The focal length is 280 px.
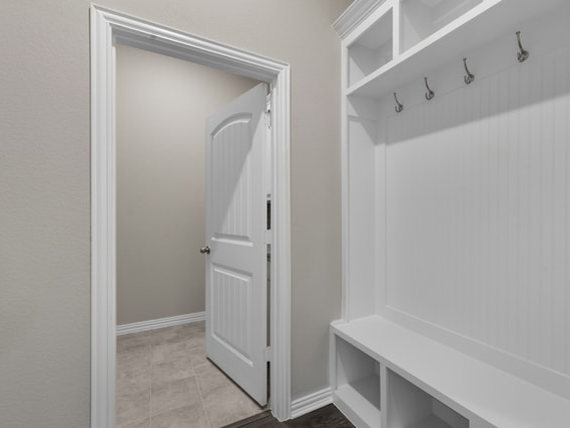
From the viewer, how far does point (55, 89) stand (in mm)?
1068

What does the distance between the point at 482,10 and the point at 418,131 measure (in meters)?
0.63

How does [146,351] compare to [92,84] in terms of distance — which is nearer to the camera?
[92,84]

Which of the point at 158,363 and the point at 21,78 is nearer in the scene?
the point at 21,78

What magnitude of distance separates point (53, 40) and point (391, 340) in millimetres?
2031

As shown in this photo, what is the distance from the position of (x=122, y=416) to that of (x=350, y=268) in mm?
1587

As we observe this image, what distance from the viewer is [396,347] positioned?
1465 millimetres

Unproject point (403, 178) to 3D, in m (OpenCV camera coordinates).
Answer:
(0.71, -0.21, 1.70)

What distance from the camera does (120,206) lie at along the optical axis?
2667mm

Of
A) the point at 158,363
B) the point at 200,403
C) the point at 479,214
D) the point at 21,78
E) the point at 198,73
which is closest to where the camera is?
the point at 21,78

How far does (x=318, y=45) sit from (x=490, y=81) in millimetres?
937

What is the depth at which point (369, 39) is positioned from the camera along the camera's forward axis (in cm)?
176

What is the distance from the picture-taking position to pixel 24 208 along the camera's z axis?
1.03 m

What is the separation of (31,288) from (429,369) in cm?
165

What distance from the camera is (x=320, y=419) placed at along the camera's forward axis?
160cm

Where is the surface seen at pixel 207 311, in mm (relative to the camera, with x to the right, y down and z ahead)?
(-618, 778, 2261)

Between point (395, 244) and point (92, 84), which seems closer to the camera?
point (92, 84)

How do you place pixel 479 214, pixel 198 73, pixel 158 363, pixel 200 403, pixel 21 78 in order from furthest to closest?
1. pixel 198 73
2. pixel 158 363
3. pixel 200 403
4. pixel 479 214
5. pixel 21 78

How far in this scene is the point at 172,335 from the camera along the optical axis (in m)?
2.69

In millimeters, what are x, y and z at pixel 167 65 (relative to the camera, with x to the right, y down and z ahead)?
(-1189, -1501, 2862)

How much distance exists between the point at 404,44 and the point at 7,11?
1628 millimetres

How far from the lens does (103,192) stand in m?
1.14

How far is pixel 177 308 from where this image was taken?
9.63ft
